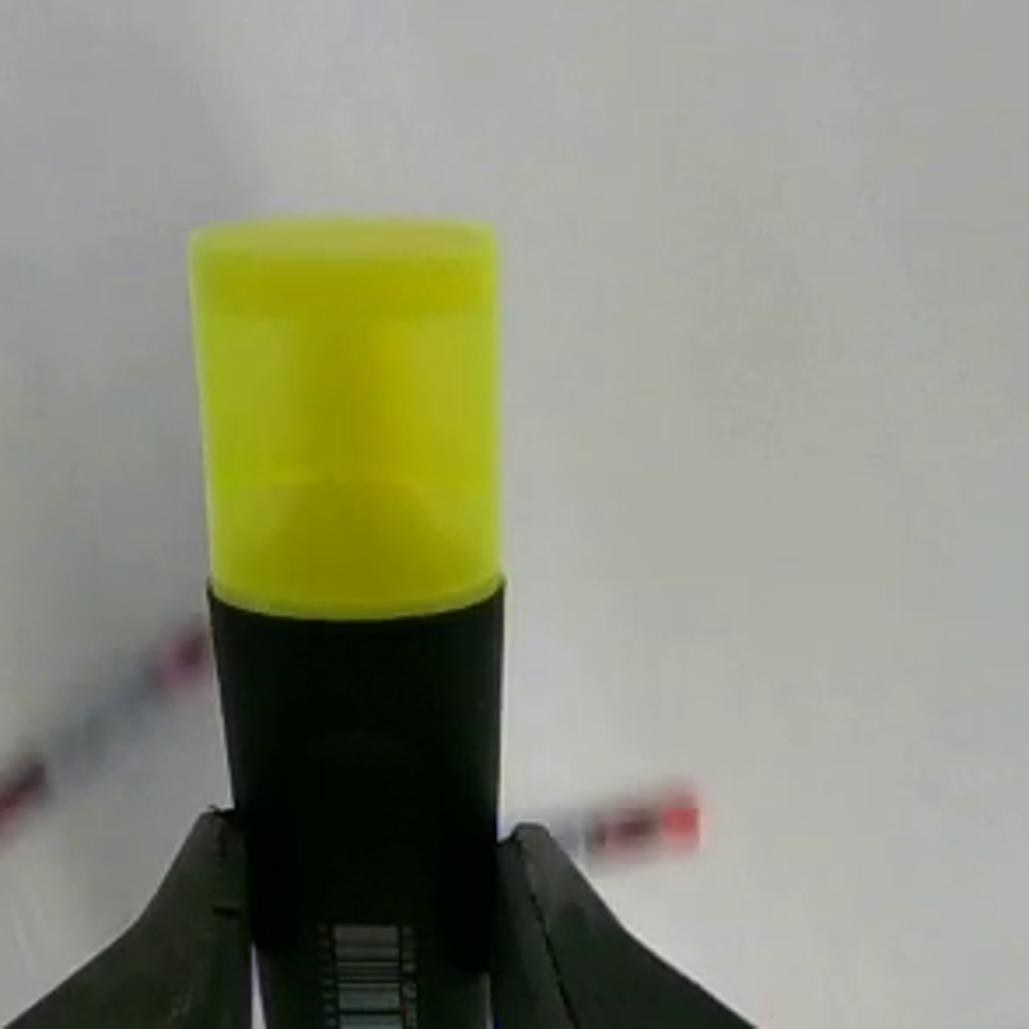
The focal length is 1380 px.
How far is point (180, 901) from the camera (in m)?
0.120
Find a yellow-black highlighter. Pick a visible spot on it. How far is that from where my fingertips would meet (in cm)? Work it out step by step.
Where the fingertips would meet: at (381, 858), depth ≈ 14.9 cm
Yellow-black highlighter: at (348, 334), depth ≈ 11.1 cm
Ahead = object depth - fingertip depth = 11.1 - 14.9 = -3.8 cm
Right of the fingertips ≈ -0.2 cm
Down from the fingertips ≈ -4.8 cm
Straight-line distance = √(ahead² + right² + down²) = √((-3.8)² + (-0.2)² + (-4.8)²) = 6.1 cm
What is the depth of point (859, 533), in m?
0.342
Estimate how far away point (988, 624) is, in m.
0.343
